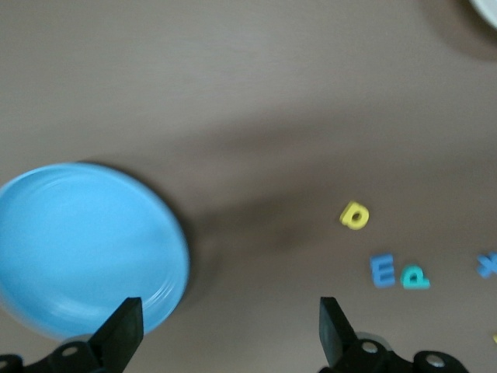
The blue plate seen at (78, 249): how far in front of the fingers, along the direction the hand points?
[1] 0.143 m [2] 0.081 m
1

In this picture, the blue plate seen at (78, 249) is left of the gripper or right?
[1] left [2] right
1

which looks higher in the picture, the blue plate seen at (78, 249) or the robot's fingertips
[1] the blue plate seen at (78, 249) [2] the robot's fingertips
1

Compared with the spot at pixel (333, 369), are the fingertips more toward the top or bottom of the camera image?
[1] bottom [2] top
2

